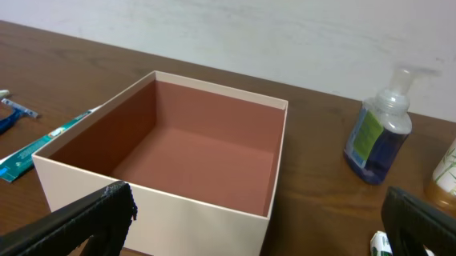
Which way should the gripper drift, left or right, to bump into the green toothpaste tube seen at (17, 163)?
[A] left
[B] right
[A]
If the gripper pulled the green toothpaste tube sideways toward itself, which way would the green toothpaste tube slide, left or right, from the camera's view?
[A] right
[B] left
[A]
